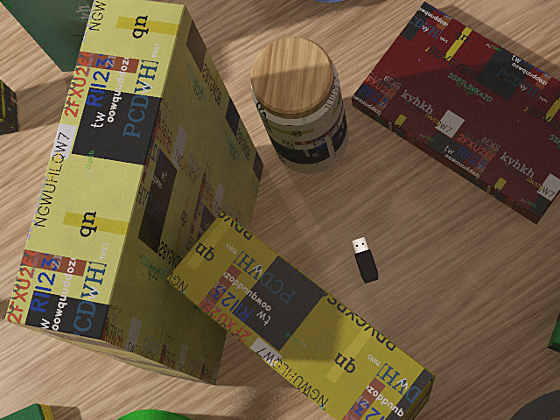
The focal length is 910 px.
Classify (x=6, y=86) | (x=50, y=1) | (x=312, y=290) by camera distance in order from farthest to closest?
(x=6, y=86), (x=50, y=1), (x=312, y=290)

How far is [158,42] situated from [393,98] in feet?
1.041

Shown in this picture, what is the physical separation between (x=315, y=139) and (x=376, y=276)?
0.133 m

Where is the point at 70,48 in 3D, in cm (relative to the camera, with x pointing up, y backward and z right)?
(14.6, -82.4, -19.0)

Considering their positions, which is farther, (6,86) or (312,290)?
(6,86)

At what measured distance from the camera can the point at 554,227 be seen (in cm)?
77.0

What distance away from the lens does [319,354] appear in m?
0.549

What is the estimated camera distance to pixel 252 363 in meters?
0.774

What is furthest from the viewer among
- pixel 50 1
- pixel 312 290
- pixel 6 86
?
pixel 6 86

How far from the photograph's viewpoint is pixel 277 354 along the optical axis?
55.3cm

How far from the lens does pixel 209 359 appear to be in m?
0.737

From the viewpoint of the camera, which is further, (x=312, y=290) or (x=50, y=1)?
(x=50, y=1)

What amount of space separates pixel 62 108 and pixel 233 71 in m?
0.166

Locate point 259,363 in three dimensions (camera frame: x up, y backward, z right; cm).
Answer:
(-13.0, -77.3, -1.7)

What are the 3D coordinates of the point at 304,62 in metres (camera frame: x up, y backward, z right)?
(0.110, -0.682, 0.019)

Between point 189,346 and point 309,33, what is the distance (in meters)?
0.334

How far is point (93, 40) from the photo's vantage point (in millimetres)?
535

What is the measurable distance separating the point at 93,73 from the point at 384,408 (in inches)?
10.22

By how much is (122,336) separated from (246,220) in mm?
280

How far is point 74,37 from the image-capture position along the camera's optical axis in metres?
0.802

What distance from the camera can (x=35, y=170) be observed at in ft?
2.789

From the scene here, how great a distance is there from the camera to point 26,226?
0.836m
